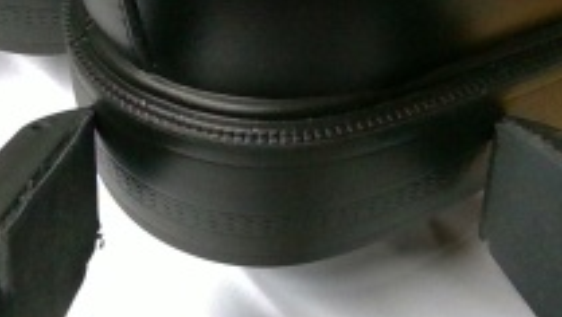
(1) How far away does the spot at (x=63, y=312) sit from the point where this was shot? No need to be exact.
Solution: roughly 8 centimetres
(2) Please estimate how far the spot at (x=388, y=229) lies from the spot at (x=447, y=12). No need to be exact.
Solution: roughly 4 centimetres
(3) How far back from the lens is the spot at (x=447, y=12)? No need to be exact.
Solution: roughly 7 centimetres
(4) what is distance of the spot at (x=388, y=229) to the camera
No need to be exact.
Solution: roughly 10 centimetres
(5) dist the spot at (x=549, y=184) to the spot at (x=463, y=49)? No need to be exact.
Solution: roughly 2 centimetres
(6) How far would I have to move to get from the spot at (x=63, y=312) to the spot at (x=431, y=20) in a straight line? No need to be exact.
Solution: roughly 6 centimetres
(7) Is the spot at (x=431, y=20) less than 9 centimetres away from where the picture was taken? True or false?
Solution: true
